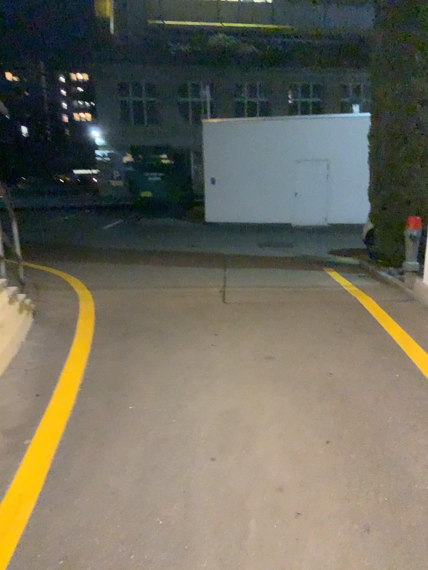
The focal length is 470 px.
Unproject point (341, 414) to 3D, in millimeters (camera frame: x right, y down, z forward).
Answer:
(770, 815, 2842)

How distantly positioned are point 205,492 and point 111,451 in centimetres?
60

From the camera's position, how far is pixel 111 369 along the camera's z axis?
356 cm

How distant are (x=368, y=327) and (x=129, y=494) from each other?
2.92 meters

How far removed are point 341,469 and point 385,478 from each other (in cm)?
21

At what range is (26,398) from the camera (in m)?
3.12

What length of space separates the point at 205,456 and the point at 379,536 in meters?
0.91

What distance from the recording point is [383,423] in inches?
108

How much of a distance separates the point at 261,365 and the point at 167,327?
4.07ft

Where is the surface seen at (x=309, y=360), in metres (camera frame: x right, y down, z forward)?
(0.75, 0.64, 3.66)

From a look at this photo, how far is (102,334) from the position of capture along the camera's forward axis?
4340 mm

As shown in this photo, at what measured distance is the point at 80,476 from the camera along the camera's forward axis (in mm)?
2307

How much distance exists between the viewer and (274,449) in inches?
98.3

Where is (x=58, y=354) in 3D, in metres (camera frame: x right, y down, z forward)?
(-1.27, 0.62, 3.86)

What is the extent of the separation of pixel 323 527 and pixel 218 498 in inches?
18.5

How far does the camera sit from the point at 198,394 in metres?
3.15

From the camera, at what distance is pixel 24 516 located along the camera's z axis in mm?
2037

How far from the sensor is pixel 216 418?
9.30 feet
